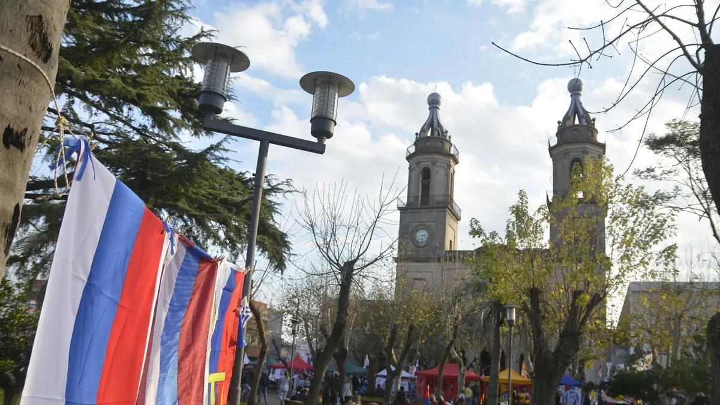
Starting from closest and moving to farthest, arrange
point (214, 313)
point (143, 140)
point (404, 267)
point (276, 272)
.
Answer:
point (214, 313) < point (143, 140) < point (276, 272) < point (404, 267)

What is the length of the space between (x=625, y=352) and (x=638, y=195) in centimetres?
1494

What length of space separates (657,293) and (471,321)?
10.0 m

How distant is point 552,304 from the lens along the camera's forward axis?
2081 centimetres

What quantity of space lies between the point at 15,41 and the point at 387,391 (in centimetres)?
2115

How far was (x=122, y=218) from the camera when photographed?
3678 millimetres

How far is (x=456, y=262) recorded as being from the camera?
37188mm

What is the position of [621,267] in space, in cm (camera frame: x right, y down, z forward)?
(713, 178, 1577)

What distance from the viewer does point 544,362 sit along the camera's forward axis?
50.3ft

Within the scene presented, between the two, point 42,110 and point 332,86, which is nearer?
point 42,110

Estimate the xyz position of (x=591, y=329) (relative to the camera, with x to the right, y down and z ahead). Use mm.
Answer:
(8384, 4599, 20938)

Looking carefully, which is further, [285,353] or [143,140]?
[285,353]

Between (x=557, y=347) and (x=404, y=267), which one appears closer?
(x=557, y=347)

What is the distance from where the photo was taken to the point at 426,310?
29688 mm

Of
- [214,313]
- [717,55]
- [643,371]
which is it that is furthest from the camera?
[643,371]

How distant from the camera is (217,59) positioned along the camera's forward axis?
6750mm

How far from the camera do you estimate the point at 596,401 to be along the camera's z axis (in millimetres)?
30641

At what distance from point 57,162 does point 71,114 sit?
868 centimetres

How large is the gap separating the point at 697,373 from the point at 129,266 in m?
18.0

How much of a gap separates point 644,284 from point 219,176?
25413 millimetres

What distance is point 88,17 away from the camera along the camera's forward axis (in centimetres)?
1090

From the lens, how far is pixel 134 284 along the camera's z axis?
3.96 m

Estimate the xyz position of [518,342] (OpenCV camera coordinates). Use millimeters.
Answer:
(10391, 9188, 38062)
